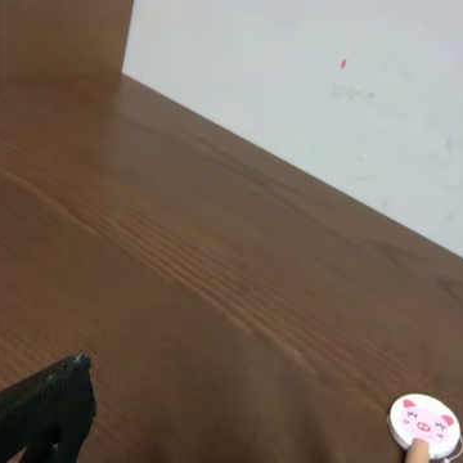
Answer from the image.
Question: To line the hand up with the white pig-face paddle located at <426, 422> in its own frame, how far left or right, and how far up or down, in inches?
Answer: Right: 4.1in, then down: 7.5in.

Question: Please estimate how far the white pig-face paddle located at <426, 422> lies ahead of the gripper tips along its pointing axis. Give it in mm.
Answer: About 144mm.

